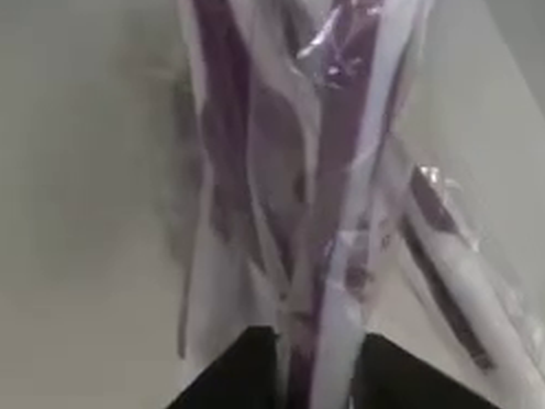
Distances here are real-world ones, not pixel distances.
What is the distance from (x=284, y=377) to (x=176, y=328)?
3.5 cm

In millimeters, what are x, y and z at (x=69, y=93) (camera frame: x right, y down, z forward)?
(-30, -16, 105)

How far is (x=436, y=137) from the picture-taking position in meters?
0.139

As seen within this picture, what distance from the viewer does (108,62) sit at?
0.349 ft

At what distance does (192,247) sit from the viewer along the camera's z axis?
11.9 centimetres

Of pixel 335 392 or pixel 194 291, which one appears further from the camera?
pixel 194 291

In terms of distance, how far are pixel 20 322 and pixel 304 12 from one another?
0.212 ft

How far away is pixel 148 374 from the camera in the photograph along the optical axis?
4.97 inches

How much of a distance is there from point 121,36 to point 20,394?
60mm

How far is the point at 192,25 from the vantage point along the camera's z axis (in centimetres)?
10.4

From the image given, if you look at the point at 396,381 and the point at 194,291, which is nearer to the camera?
the point at 396,381

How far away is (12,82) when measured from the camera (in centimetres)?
10.1

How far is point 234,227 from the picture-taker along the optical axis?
0.113 meters

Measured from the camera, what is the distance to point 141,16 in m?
0.105

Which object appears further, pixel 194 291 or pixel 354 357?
pixel 194 291

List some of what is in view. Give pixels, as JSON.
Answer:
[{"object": "wrapped purple toothbrush", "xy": [337, 95]}]

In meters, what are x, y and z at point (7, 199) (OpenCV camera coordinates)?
(-0.040, -0.001, 0.105)

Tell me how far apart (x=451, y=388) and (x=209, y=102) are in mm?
53
